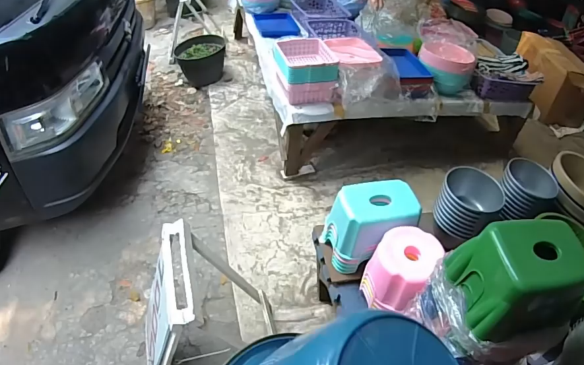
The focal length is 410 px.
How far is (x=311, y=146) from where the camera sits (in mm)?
1982

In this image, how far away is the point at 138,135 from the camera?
242.8 centimetres

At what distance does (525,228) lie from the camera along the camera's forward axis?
0.647 metres

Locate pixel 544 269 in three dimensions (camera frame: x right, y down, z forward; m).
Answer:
(0.430, 0.131, 0.586)

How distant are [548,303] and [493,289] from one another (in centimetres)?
11.7

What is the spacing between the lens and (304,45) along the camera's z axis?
6.331 ft

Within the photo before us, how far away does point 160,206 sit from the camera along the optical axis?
2026 millimetres

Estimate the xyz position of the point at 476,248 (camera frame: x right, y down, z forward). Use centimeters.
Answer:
(32.6, 10.8, 66.4)

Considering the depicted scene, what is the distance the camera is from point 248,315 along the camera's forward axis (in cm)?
156.2

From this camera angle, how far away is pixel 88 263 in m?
1.776

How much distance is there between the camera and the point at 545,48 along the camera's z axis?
2717 mm

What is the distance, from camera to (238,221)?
1.944m

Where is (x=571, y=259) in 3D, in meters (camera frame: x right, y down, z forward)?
(0.508, 0.117, 0.607)
